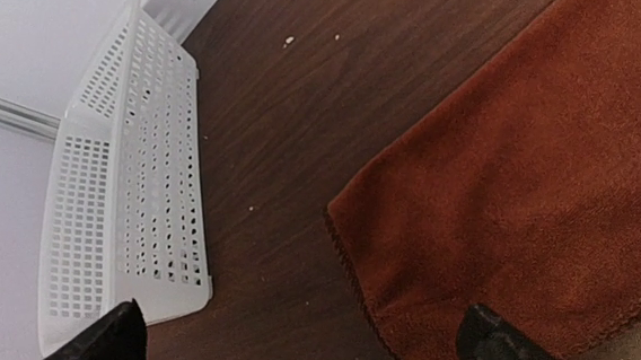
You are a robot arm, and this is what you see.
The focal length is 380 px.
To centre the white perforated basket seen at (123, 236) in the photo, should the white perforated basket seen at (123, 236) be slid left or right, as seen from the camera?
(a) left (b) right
(b) right
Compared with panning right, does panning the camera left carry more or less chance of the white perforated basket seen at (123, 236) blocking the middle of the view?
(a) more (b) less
(a) more
